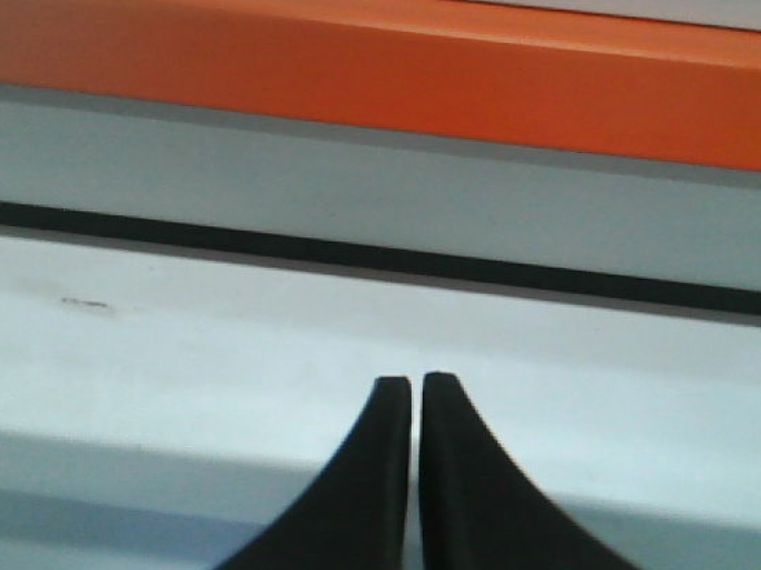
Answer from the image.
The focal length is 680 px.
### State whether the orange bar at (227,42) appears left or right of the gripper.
Going by the photo, left.

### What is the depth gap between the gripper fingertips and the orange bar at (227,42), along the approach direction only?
Something like 4.6 cm.

